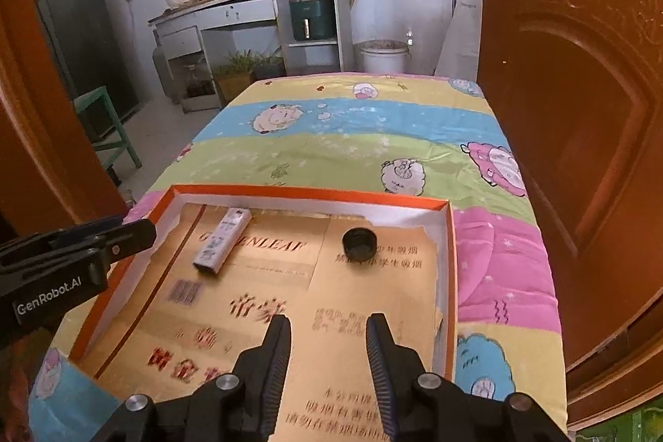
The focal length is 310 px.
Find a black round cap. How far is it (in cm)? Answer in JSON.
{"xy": [359, 243], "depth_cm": 26.3}
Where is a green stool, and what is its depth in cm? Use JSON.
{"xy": [118, 121], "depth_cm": 125.7}
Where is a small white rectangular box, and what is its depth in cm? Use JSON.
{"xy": [223, 247], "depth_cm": 27.3}
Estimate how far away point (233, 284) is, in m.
0.260
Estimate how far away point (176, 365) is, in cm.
20.5
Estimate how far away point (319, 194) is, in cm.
28.8
